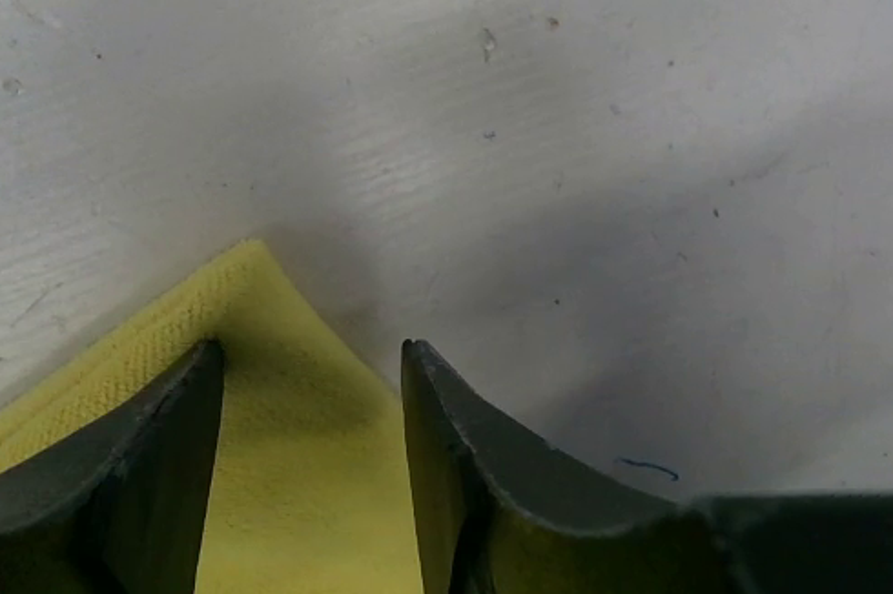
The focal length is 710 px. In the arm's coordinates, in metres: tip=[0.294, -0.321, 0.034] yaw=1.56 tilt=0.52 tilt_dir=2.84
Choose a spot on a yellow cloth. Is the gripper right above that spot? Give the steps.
Yellow cloth: pixel (310, 576)
Where the gripper would land: (304, 316)
Offset right in the picture ≈ 0.001 m
Offset up in the picture ≈ -0.075 m
Picture right, in the arm's axes = (cos(yaw), sin(yaw)) = (cos(1.56), sin(1.56)) = (0.011, 1.000)
Picture up, in the arm's axes = (-sin(yaw), cos(yaw)) = (-1.000, 0.011)
Move = offset right × picture right + offset up × picture up = 0.001 × (0.011, 1.000) + (-0.075) × (-1.000, 0.011) = (0.075, 0.000) m
Goal = tip + move = (0.294, -0.321) + (0.075, 0.000) = (0.369, -0.321) m
Length of the move = √(0.075² + 0.000²) = 0.075 m
Lined up (within 0.02 m)? 0.075 ≥ 0.02, so no
